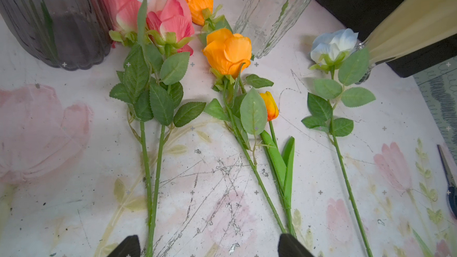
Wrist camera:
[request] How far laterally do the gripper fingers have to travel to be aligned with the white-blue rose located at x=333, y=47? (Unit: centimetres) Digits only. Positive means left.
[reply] -23.2
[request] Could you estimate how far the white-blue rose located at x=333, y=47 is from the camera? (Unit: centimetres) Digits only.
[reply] 32.7
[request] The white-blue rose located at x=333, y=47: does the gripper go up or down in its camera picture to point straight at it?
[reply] up
